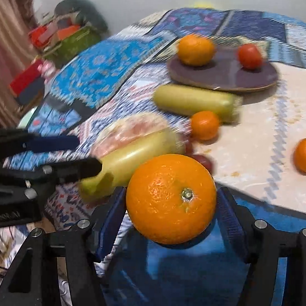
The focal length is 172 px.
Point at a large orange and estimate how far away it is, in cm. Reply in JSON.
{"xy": [171, 199], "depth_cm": 8.9}
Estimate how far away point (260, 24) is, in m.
0.370
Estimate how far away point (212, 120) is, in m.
0.175
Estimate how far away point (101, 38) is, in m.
1.343
